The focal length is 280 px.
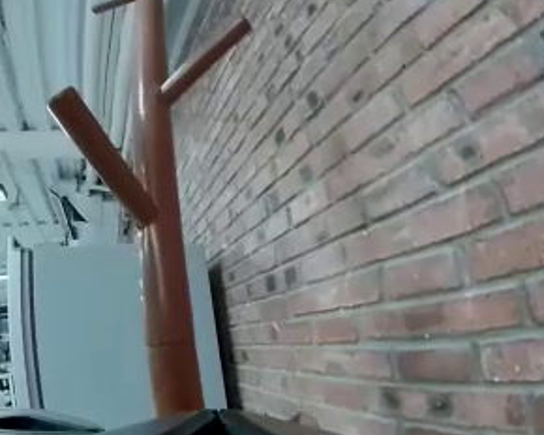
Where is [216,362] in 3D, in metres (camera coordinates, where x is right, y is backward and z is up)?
(-0.149, -0.708, -0.405)

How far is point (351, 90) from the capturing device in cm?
46.5

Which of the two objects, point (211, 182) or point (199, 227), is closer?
point (211, 182)

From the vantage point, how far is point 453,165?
329 mm

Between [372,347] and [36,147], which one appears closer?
[372,347]

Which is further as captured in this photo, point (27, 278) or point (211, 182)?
point (211, 182)

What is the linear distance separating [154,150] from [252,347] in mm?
649

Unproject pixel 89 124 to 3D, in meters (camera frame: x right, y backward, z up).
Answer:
(-0.090, -0.127, 0.052)

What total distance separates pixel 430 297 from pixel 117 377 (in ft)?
2.218

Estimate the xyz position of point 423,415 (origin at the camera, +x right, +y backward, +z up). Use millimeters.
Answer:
(220, -311, -256)

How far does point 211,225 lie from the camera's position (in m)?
0.956

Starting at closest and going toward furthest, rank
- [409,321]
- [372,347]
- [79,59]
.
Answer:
[409,321], [372,347], [79,59]

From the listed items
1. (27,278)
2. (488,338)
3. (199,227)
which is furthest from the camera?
(199,227)

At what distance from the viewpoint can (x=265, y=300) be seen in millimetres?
659

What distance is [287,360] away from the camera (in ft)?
1.872

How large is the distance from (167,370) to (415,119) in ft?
1.339

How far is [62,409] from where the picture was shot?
0.439 metres

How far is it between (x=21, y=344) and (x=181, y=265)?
2.067ft

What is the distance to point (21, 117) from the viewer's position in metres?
1.683

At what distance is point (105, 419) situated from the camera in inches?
19.00

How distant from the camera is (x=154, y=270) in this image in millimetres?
159

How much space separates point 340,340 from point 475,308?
233mm

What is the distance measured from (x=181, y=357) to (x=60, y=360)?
23.96 inches
